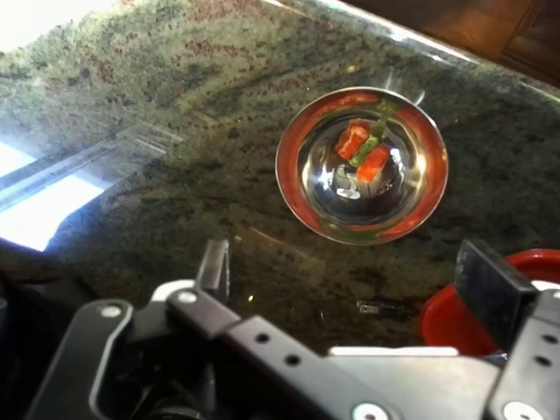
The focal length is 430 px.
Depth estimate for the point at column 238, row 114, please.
Its depth is about 38.1 centimetres.
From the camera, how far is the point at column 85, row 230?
Depth: 48.3 centimetres.
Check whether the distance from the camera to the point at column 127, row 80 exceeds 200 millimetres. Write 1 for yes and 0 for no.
1
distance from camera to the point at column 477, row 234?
It's roughly 37.9 centimetres from the lens.
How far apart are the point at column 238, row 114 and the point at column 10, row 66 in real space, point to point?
Around 23.9 centimetres.
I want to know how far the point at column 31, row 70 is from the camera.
That's 41.0 centimetres.
